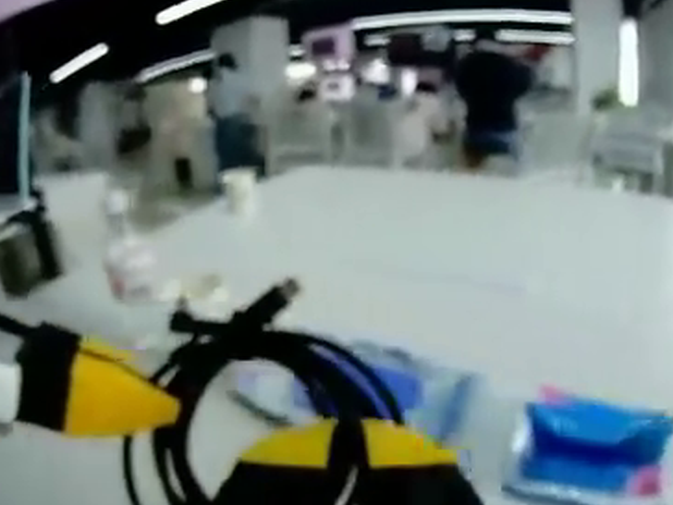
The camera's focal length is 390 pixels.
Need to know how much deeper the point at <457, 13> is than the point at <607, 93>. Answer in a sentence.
The point at <457, 13> is 7 feet farther back.
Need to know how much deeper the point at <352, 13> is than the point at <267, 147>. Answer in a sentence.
The point at <352, 13> is 6 feet farther back.
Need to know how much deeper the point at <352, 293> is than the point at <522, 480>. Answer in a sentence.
The point at <352, 293> is 1 foot farther back.
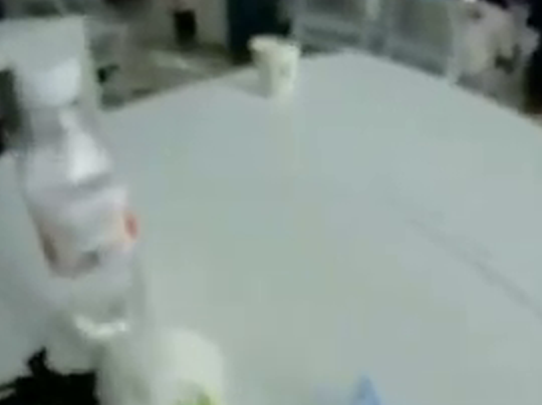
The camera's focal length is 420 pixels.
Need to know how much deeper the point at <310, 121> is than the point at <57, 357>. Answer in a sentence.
The point at <310, 121> is 1 foot farther back.
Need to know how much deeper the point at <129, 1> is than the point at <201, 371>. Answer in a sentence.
The point at <129, 1> is 14 feet farther back.
